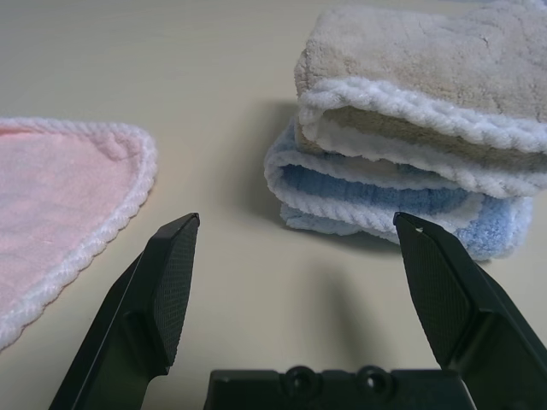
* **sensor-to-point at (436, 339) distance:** 94 mm.
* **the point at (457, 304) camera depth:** 83 mm.
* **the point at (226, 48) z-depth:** 363 mm.
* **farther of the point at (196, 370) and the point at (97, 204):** The point at (97, 204).
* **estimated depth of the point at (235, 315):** 155 mm.
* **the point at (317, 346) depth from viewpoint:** 145 mm.
